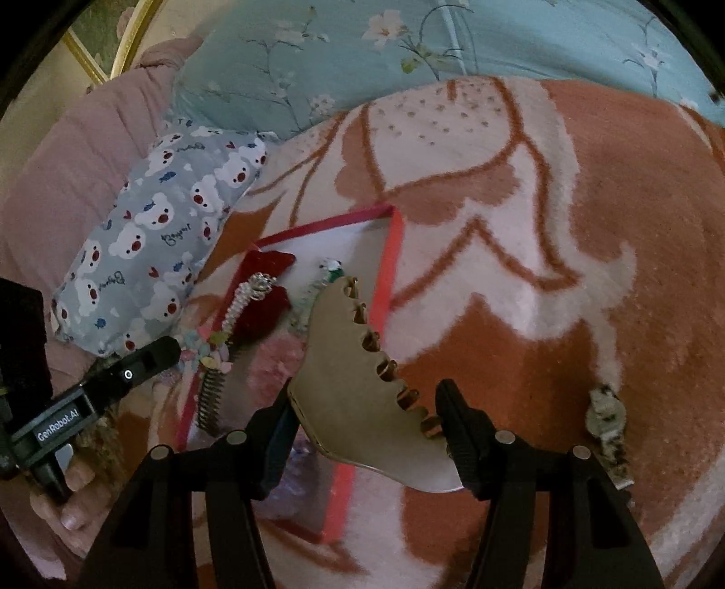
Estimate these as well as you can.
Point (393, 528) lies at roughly 14.2 centimeters from the camera.
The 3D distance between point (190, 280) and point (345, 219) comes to 32.5 centimeters.
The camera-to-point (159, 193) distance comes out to 34.9 centimeters.
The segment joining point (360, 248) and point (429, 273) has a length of 8.0 centimeters.
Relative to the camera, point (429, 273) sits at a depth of 22.8 centimeters.
